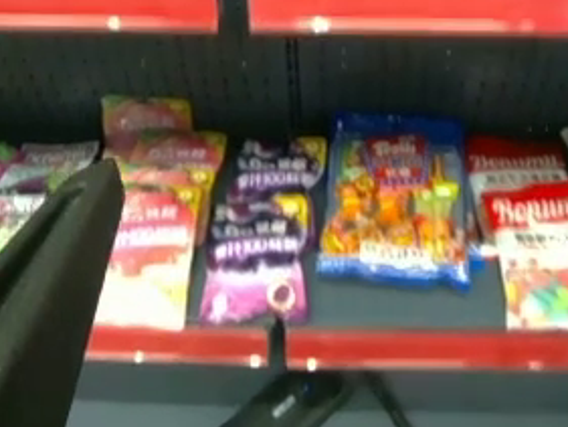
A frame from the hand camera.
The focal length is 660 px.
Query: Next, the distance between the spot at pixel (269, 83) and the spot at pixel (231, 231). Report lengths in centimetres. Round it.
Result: 20 cm.
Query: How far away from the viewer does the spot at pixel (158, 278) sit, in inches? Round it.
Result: 28 in.
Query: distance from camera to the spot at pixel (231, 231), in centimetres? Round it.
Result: 74 cm.
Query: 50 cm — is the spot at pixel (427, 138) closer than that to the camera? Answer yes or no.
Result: No.
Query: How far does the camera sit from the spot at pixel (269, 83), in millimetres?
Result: 824 mm.
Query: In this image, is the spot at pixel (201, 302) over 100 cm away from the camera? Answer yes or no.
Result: No.
